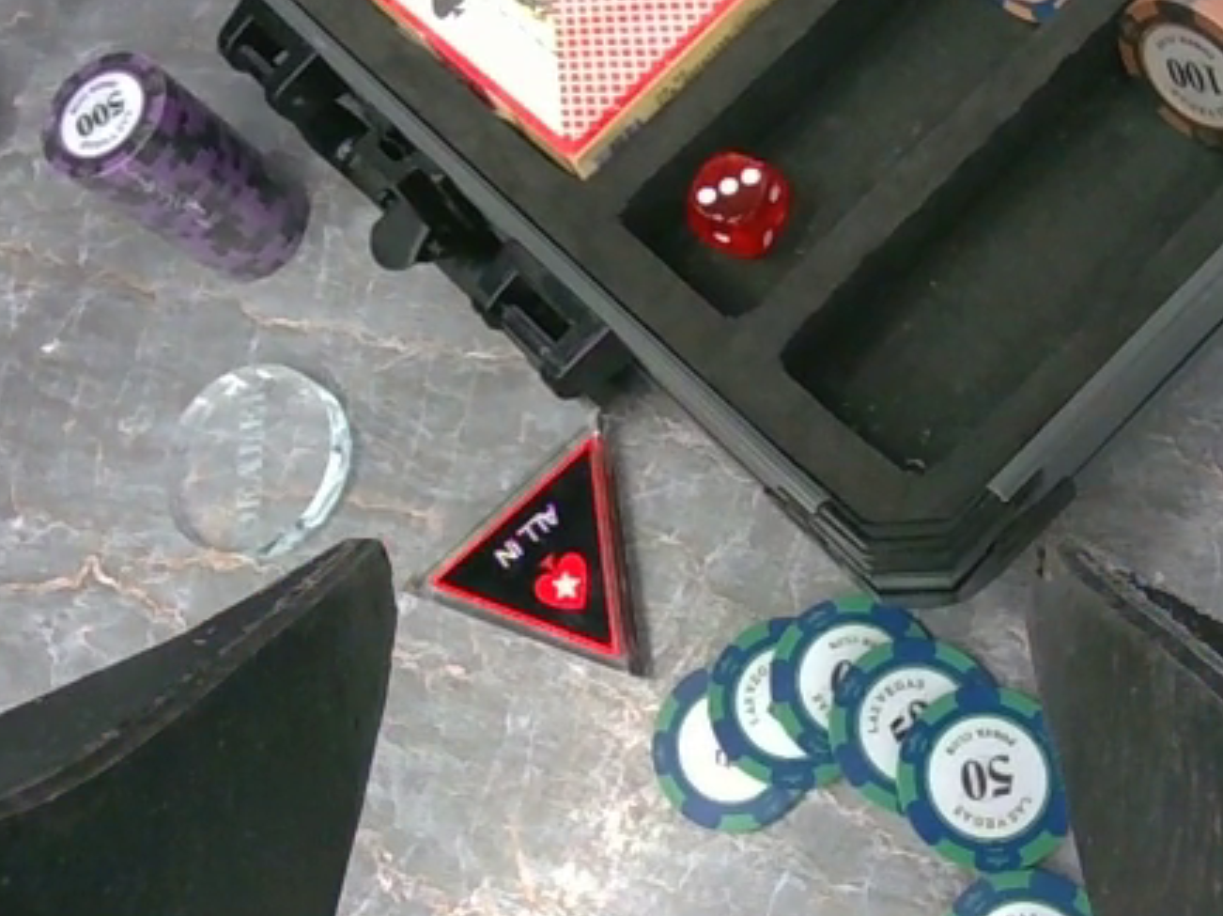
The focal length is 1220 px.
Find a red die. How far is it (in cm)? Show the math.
Position in the image: (739, 198)
Endpoints: (695, 183), (781, 226)
Apparent size = sqrt((781 - 695)**2 + (226 - 183)**2) = 96 px
Real size ~ 2.1 cm
Depth = focal length * real size / apparent size = 1220 * 2.1 / 96 = 26.7 cm
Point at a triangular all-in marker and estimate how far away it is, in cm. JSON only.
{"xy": [531, 573], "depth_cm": 31.5}
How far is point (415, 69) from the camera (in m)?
0.299
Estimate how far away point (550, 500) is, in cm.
32.0
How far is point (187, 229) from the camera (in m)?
0.350
